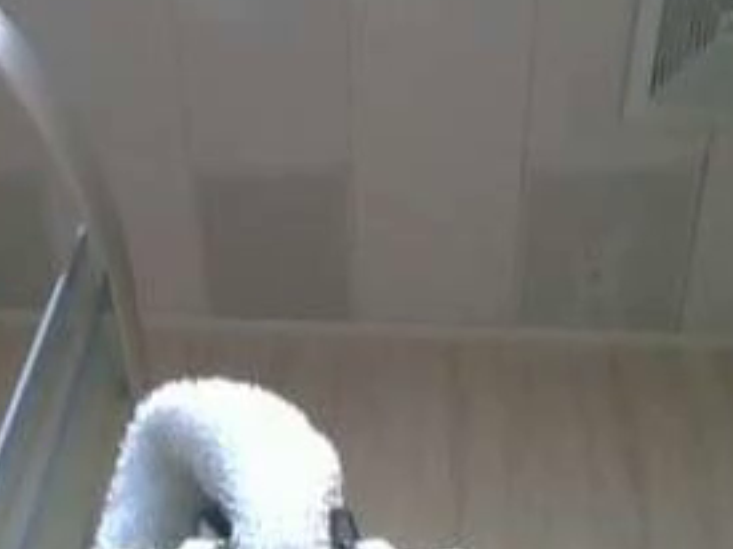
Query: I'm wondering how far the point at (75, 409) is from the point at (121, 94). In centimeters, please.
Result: 56 cm
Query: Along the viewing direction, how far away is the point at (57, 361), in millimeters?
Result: 1128 mm
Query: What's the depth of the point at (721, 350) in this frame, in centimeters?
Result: 179 cm
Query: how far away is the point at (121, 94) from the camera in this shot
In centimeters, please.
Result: 157 cm
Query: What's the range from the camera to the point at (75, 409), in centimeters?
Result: 118 cm
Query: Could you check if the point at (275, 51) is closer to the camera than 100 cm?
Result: no
